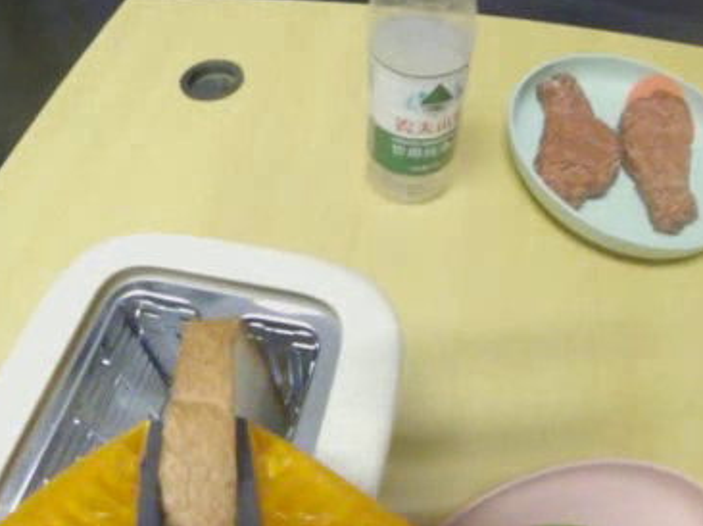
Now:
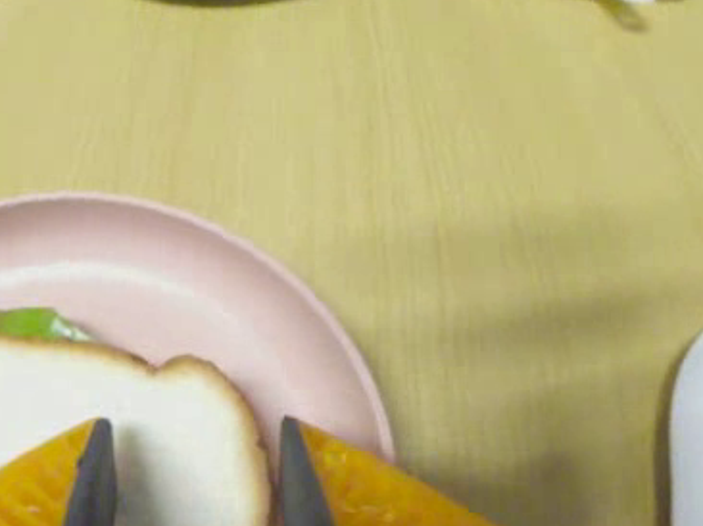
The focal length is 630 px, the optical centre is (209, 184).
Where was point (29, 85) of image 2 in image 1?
[507, 327]
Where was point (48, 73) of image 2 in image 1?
[520, 317]
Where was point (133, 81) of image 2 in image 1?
[594, 339]
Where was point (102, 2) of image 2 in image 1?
[543, 237]
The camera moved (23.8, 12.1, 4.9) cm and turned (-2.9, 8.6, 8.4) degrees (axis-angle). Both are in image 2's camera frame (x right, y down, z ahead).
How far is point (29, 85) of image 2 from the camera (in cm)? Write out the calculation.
Match in image 1: (507, 327)
Lens distortion: too large to triangulate
Estimated depth ≈ 32.9 cm
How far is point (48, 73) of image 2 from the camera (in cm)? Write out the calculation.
Match in image 1: (520, 317)
Lens distortion: too large to triangulate
Estimated depth ≈ 33.3 cm
